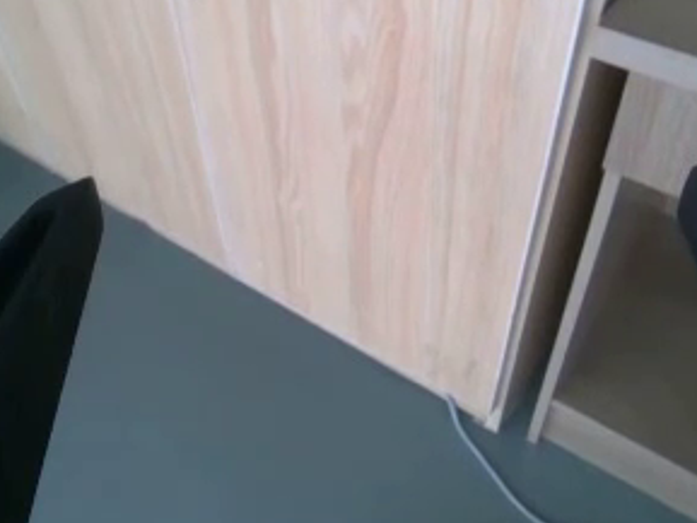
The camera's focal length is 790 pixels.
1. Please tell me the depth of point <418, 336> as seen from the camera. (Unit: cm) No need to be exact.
95 centimeters
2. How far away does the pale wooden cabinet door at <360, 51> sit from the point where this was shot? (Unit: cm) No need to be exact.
69 centimeters
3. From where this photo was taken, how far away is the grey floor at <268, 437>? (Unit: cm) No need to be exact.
106 centimeters
